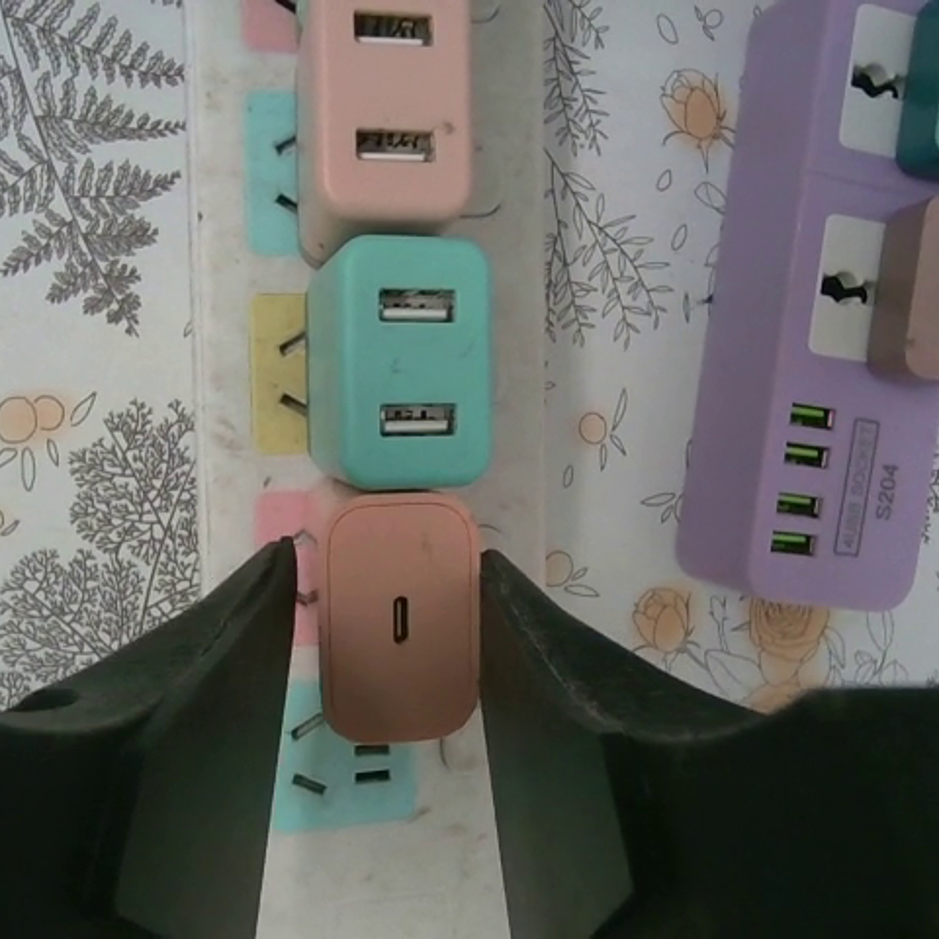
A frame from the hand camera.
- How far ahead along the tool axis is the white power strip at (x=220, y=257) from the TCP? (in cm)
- approx. 5.5 centimeters
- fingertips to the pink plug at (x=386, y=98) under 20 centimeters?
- yep
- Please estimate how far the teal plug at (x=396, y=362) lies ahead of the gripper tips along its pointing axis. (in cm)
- approx. 0.8 centimeters
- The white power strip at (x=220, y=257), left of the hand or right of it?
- left
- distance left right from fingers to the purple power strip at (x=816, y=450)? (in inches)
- 4.2 inches to the right
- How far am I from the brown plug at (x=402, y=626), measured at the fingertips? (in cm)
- approx. 2.3 centimeters
